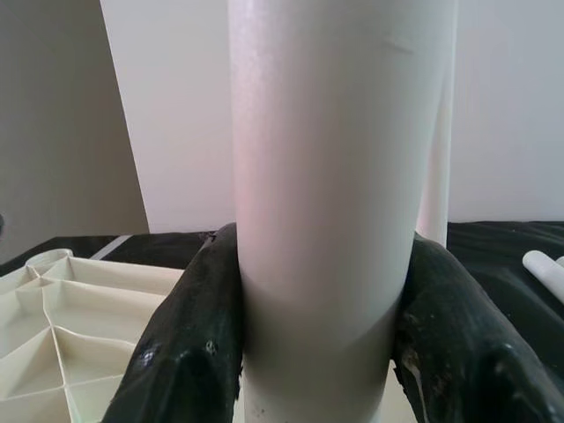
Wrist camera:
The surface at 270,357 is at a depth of 2.7 in.
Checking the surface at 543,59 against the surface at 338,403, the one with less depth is the surface at 338,403.
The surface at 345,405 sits 2.8 in from the camera.
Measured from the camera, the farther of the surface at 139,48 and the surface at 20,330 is the surface at 139,48.
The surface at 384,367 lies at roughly 2.9 in from the camera.
